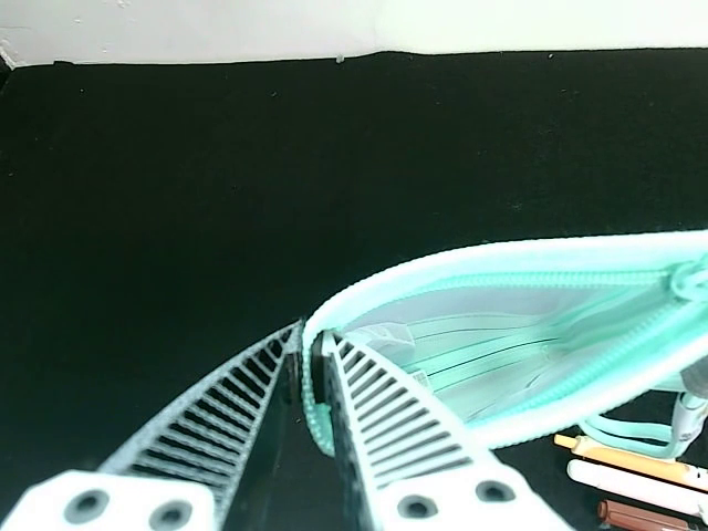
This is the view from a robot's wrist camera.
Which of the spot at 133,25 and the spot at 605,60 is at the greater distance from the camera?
The spot at 133,25 is the farther one.
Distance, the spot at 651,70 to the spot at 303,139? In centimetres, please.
I'd say 29.1 cm.
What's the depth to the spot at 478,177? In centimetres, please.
The depth is 39.0 cm.
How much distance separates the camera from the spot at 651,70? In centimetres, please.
It's roughly 40.6 cm from the lens.
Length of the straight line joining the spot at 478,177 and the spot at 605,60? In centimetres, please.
Just about 15.5 cm.
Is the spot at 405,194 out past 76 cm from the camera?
Nope.
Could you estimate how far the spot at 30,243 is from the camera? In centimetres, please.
Maybe 43.6 cm.
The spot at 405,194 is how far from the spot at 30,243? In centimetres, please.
I get 32.7 cm.
